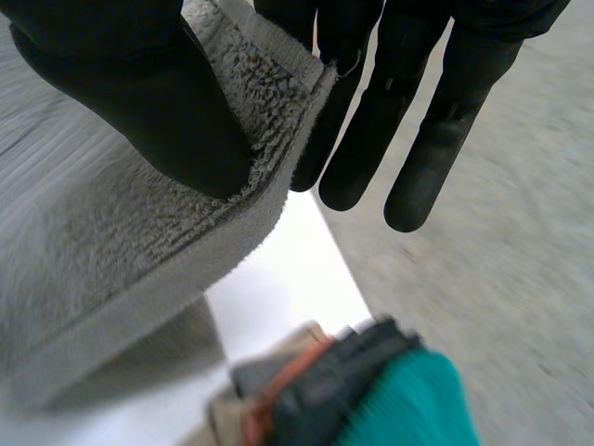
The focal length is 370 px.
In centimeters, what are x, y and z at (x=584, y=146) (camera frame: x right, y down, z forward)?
(38.5, -9.7, 47.9)

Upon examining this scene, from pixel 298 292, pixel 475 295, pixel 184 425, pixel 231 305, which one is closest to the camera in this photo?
pixel 184 425

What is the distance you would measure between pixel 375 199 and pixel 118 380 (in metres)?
0.48

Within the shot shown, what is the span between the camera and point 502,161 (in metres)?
0.53

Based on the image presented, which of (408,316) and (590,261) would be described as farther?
(408,316)

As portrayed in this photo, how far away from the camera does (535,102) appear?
1.646 ft

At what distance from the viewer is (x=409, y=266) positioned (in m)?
0.60

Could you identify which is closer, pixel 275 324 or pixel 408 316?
pixel 275 324

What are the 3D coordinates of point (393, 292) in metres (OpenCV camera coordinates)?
(0.169, 0.123, 0.623)

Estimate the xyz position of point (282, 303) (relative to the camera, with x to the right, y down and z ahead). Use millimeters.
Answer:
(-13, 98, 431)

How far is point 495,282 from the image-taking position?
0.54 meters

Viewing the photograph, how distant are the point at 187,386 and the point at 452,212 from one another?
0.46m

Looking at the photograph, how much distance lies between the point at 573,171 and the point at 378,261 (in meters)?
0.30

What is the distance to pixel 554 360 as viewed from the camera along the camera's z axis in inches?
20.20

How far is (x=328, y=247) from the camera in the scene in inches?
23.61

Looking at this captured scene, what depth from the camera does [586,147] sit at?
478 millimetres

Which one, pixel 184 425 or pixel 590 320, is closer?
pixel 184 425

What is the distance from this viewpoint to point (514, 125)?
0.52 metres

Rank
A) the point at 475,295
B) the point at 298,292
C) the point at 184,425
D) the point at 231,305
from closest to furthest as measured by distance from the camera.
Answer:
the point at 184,425 → the point at 231,305 → the point at 298,292 → the point at 475,295

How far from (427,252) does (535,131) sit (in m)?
0.23

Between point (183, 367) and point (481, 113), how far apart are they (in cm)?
51.8

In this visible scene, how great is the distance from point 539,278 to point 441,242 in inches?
5.51

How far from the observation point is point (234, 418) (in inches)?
10.65
